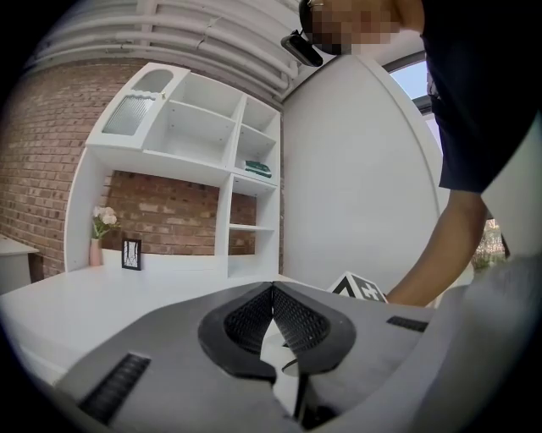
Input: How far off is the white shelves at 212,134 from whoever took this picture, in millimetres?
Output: Depth: 713mm.
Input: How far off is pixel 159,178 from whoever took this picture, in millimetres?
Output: Depth: 624mm.
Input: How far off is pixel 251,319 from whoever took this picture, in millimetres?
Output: Depth: 73mm.
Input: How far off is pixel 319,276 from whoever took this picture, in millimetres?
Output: Depth: 812mm.
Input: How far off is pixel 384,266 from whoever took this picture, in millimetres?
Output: Depth: 510mm.
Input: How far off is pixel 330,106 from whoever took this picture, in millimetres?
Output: Depth: 837mm.
